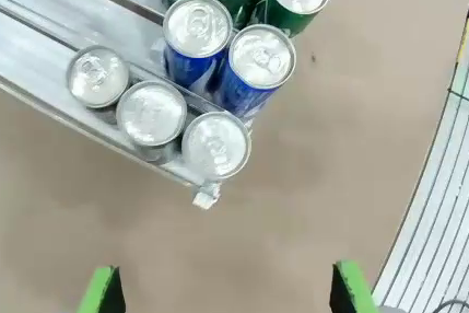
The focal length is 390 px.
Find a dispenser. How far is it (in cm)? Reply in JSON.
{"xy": [42, 4], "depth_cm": 40.6}
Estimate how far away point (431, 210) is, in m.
0.599
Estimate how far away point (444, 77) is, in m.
0.475
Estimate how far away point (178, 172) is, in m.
0.399
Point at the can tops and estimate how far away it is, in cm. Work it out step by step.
Position in the image: (217, 143)
Edges: (194, 169), (238, 120)
Size in pixels = √((238 − 194)² + (169 − 120)²) = 66 px
True size ≈ 5.0 cm
Distance = focal length × true size / size in pixels = 390 × 5.0 / 66 = 29.5 cm
